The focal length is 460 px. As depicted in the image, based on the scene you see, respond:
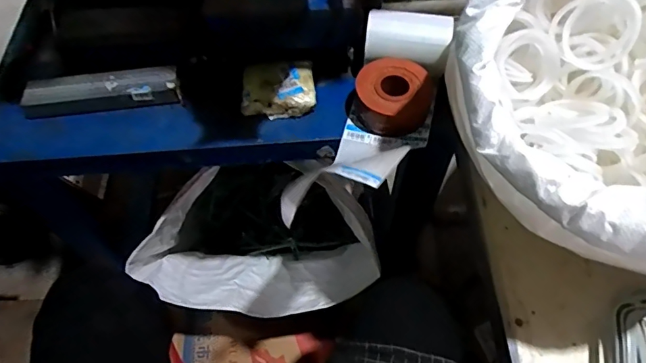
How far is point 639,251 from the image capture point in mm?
347

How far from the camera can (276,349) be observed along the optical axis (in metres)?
0.97

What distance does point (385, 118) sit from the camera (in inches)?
23.37

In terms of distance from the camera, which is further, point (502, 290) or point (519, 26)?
point (502, 290)

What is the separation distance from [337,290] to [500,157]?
559mm

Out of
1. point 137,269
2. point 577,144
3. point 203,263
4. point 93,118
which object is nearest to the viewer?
point 577,144

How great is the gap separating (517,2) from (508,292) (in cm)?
33.9

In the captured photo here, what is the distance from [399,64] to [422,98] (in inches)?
2.19

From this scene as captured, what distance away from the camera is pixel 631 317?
51.7 centimetres

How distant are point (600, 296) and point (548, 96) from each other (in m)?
0.28

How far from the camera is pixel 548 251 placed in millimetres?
601

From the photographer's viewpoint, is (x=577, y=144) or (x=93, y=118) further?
(x=93, y=118)

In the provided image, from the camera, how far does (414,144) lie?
0.60m

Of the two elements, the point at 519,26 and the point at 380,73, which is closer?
the point at 519,26

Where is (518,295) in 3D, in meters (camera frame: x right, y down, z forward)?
(0.239, 0.140, 0.568)

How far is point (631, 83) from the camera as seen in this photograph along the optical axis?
413 mm

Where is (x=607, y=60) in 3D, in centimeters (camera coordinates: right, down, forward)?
(25.3, -10.8, 41.1)

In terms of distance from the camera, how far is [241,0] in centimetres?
60.8

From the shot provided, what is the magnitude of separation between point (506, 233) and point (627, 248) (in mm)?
257

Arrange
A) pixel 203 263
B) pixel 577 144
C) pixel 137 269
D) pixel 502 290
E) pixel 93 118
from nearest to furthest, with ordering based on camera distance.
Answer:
1. pixel 577 144
2. pixel 502 290
3. pixel 93 118
4. pixel 137 269
5. pixel 203 263

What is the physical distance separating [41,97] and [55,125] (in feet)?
0.13

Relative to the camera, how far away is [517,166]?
0.38 m

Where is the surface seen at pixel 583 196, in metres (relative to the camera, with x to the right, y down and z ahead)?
(0.201, 0.012, 0.358)
